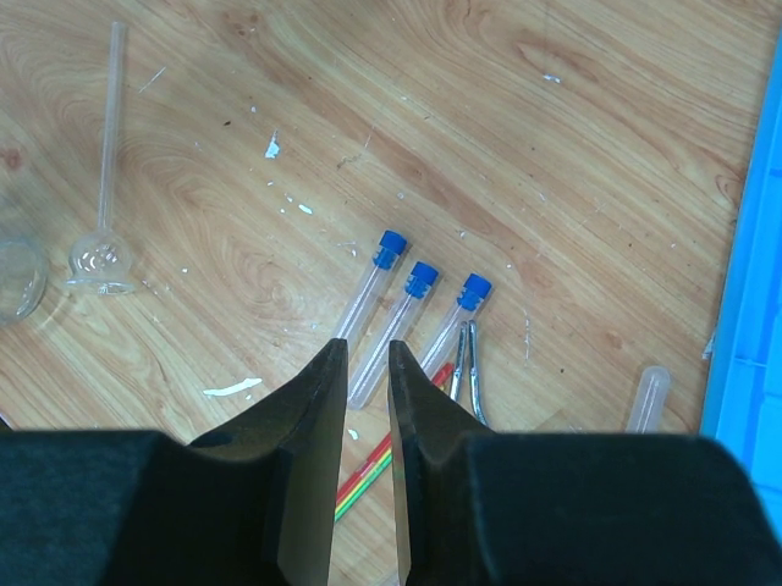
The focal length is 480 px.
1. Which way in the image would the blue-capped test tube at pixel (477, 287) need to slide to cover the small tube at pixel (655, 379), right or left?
Right.
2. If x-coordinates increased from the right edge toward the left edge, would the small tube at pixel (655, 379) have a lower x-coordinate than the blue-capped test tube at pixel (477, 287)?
Yes.
